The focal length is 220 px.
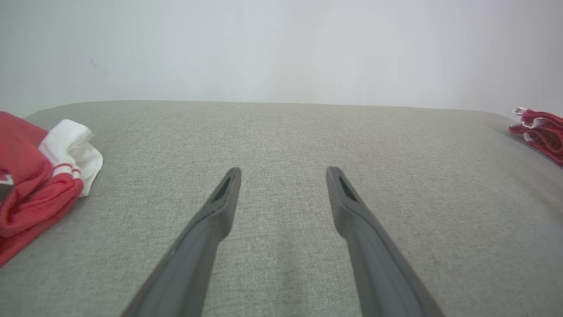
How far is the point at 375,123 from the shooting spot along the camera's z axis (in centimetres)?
34.0

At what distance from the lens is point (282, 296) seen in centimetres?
13.2

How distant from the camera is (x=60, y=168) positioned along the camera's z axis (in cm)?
15.9

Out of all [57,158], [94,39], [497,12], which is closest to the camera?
[57,158]

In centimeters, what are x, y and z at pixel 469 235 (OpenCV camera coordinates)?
(16.4, 7.1, 17.7)

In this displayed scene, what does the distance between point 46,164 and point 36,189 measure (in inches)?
0.80

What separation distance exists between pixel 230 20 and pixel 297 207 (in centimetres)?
41.7

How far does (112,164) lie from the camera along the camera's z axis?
207 millimetres

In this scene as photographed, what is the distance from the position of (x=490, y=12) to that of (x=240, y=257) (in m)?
0.786

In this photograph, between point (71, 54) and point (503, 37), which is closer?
point (71, 54)

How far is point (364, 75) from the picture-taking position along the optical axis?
546 millimetres

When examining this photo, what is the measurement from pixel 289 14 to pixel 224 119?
29.7 cm

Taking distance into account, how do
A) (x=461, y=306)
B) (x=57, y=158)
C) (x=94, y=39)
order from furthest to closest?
(x=94, y=39) → (x=57, y=158) → (x=461, y=306)

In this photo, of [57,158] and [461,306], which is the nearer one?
[461,306]

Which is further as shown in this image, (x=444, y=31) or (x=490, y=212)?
(x=444, y=31)

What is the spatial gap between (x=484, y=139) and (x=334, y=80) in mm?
326

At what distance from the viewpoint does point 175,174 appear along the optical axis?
0.663 feet

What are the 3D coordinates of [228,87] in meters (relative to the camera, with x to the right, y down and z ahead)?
(-0.116, -0.151, 0.500)

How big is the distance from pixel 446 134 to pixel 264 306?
1.137ft

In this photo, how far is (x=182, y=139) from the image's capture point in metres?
0.250

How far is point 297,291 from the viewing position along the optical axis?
0.444 ft

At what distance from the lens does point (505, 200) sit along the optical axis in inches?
8.31

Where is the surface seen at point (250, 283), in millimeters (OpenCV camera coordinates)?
(-18, 83, 136)
